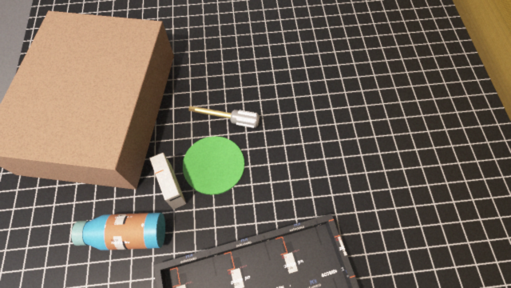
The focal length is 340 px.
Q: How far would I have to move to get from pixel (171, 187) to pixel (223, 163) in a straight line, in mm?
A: 89
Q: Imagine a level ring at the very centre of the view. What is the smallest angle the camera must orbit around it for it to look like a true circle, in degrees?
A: 25
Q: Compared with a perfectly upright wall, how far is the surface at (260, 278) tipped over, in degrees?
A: 90
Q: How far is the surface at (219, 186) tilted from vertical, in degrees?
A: 90
